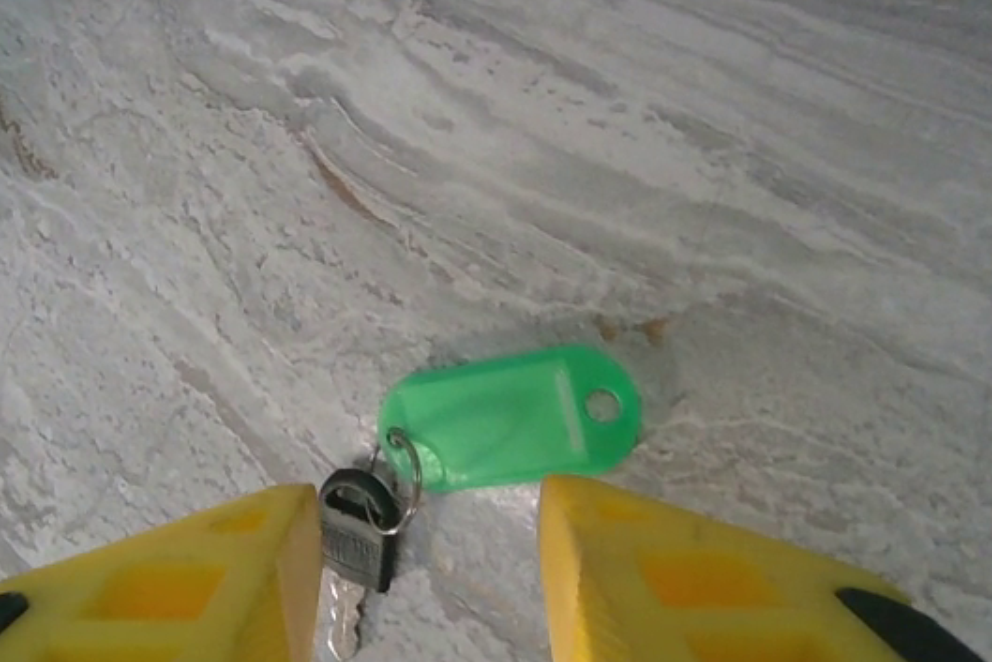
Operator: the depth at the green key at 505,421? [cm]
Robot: 12.8cm from the camera.
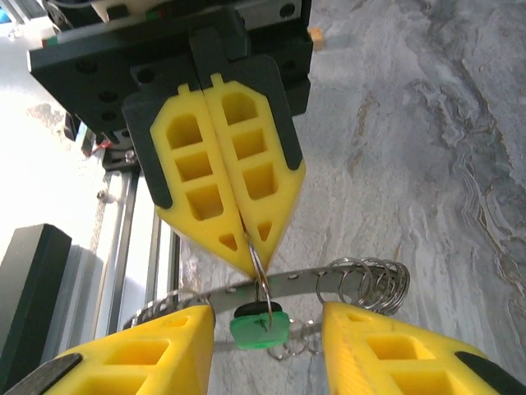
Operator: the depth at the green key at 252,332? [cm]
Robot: 10.6cm from the camera.
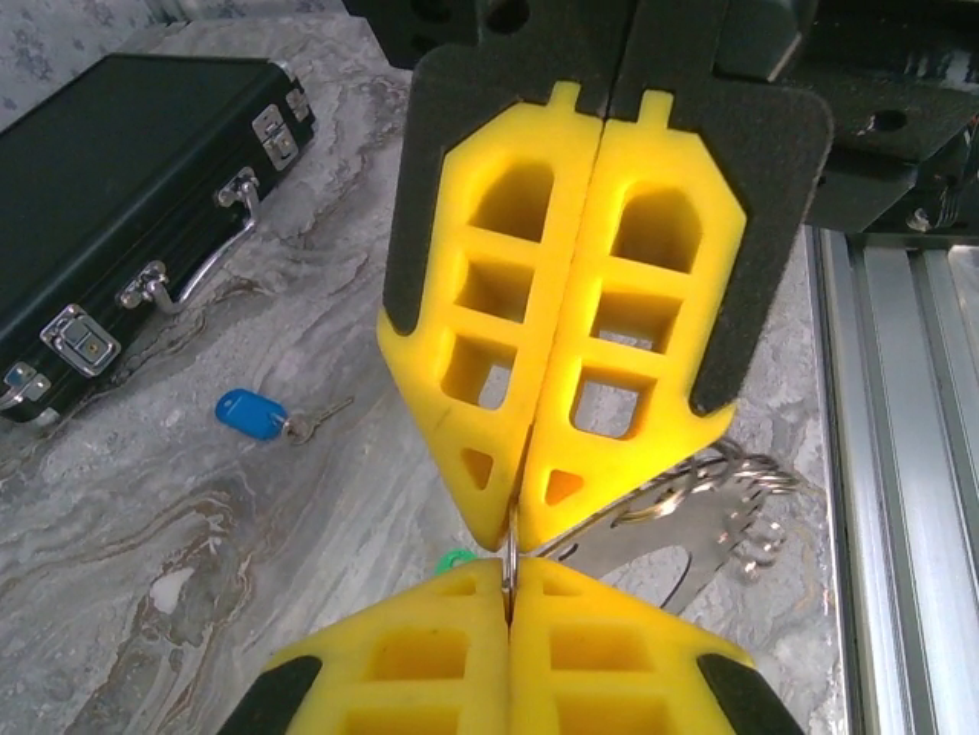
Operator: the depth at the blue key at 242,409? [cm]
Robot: 33.2cm from the camera.
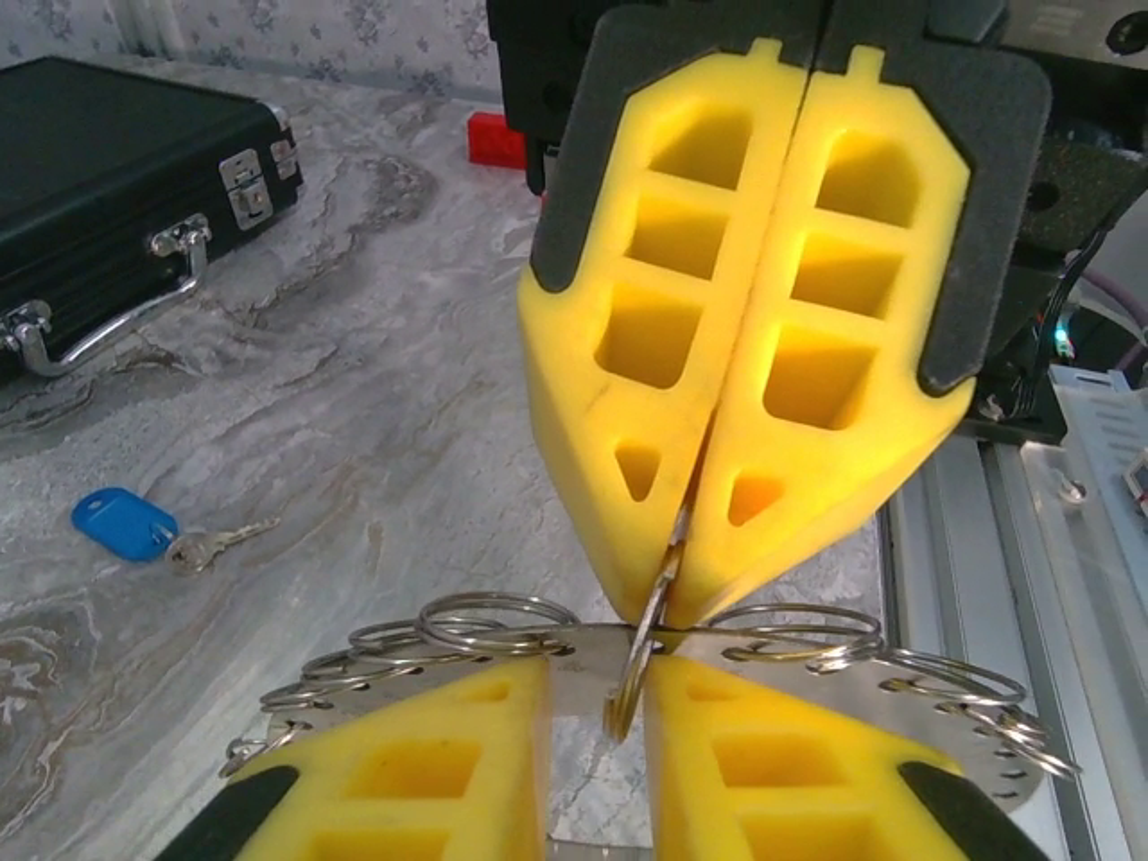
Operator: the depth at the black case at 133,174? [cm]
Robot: 34.7cm from the camera.
